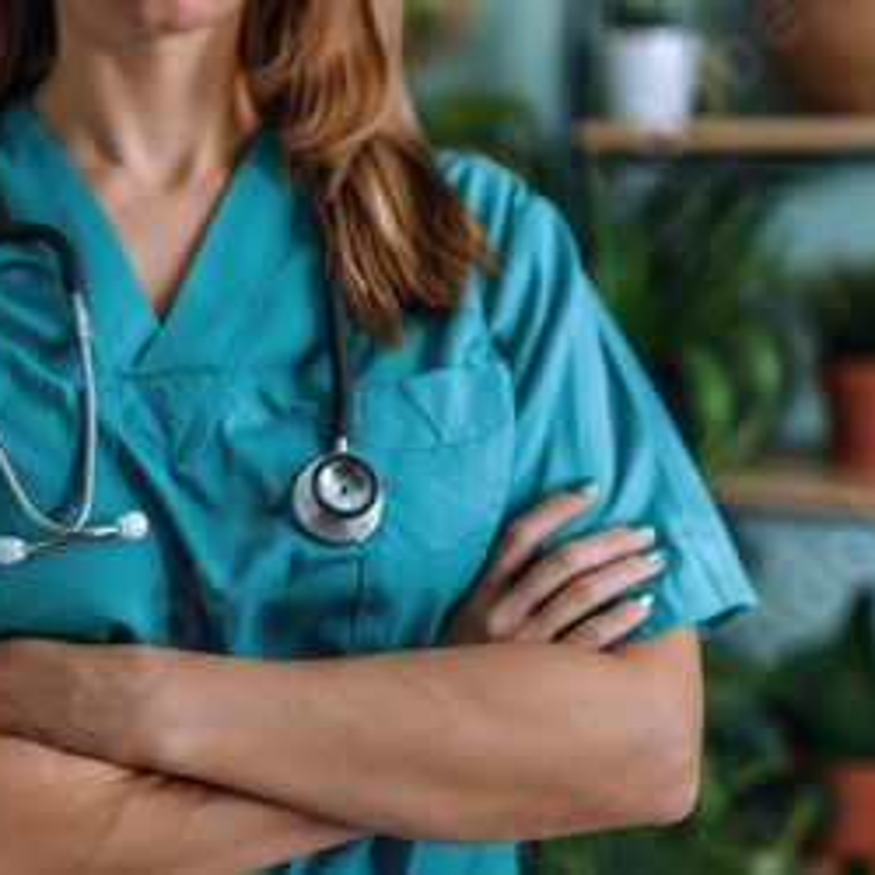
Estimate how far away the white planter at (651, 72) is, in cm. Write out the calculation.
Edge pixels: (649, 25), (649, 131)
Physical size ≈ 7.5 cm
Size in pixels = 131 - 25 = 106 px
Focal length ≈ 1840 px
Depth = focal length · physical size / size in pixels = 1840 · 7.5 / 106 = 130.2 cm
